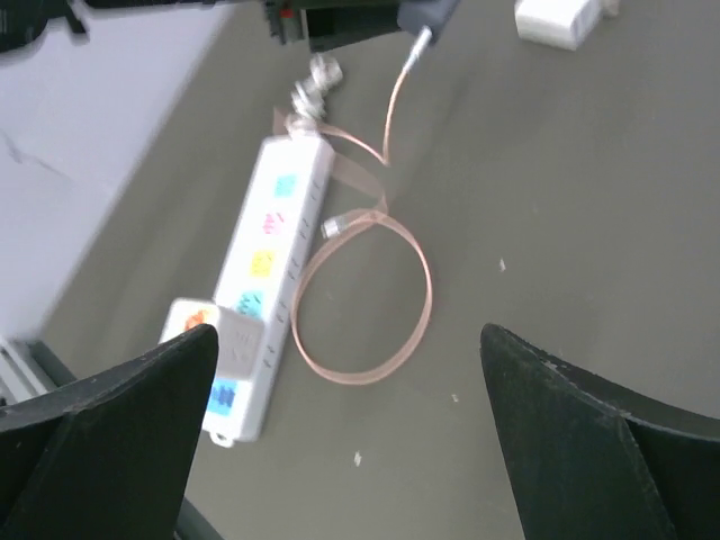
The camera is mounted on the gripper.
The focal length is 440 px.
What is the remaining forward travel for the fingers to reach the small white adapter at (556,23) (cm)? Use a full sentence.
Measured along the approach axis, the fingertips are short of the small white adapter at (556,23) by 31.8 cm.
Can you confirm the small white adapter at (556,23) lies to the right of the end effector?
Yes
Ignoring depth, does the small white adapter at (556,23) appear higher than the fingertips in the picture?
Yes.
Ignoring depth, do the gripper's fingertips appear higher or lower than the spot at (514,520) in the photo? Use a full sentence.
The gripper's fingertips are higher in the photo.
